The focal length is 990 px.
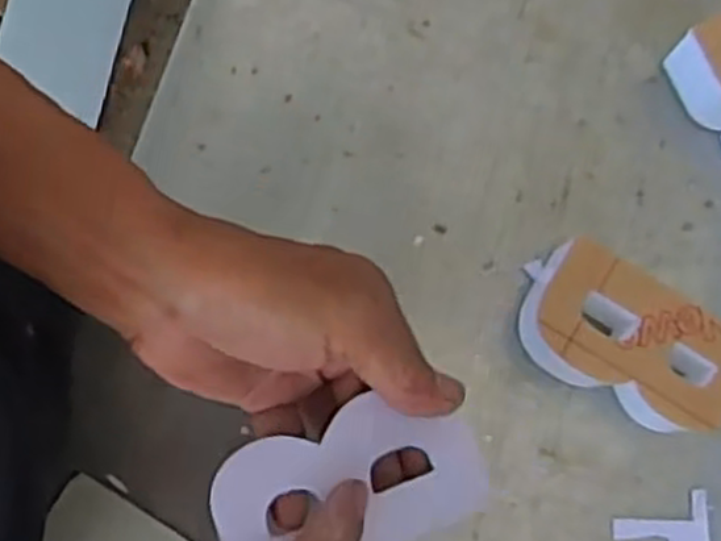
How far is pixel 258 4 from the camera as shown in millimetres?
555

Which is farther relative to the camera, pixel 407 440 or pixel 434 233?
pixel 434 233

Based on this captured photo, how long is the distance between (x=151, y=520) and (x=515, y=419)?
19.4 centimetres

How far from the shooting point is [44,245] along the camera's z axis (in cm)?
33.8

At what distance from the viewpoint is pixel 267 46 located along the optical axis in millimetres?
549

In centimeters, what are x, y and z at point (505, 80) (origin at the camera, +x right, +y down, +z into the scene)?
(8.0, -10.5, 55.4)

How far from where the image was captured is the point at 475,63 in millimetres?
554

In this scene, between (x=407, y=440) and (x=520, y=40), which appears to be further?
(x=520, y=40)

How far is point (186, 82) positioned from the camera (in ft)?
1.77

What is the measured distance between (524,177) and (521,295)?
66 mm

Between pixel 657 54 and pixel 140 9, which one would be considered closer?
pixel 657 54

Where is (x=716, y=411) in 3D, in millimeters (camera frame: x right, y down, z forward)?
(171, 68, 485)

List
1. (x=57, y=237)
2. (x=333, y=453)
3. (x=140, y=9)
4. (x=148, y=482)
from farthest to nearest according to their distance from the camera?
(x=140, y=9)
(x=148, y=482)
(x=333, y=453)
(x=57, y=237)

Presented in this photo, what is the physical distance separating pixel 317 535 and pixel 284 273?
9.1 centimetres

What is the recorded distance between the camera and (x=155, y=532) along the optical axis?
49.5 centimetres

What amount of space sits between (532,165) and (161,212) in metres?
0.26

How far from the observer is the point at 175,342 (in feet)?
1.15

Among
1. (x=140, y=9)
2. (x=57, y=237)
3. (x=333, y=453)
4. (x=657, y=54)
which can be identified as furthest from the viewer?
(x=140, y=9)

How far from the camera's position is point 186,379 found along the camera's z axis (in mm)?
363

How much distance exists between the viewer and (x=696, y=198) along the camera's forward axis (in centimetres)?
54.6

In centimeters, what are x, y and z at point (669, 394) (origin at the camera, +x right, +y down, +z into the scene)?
(14.8, 6.0, 48.4)

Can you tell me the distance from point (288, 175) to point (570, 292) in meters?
0.16

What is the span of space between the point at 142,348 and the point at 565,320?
0.730 feet
